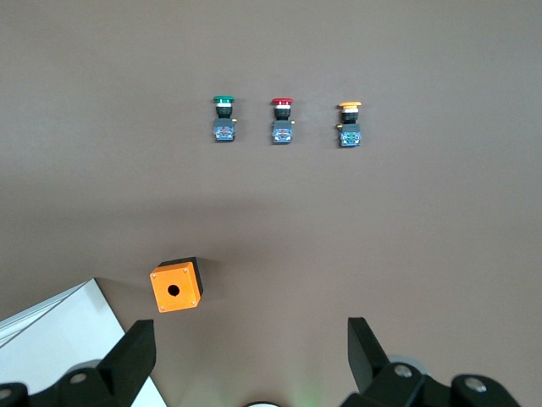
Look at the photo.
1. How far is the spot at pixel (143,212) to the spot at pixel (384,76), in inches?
approx. 20.4 in
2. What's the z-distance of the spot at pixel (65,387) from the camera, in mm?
approx. 99 mm
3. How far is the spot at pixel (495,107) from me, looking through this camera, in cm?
approx. 60.3 cm
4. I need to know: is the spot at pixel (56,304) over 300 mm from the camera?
yes
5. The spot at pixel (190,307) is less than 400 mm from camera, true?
no
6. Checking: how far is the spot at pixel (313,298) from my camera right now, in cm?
approx. 66.7 cm
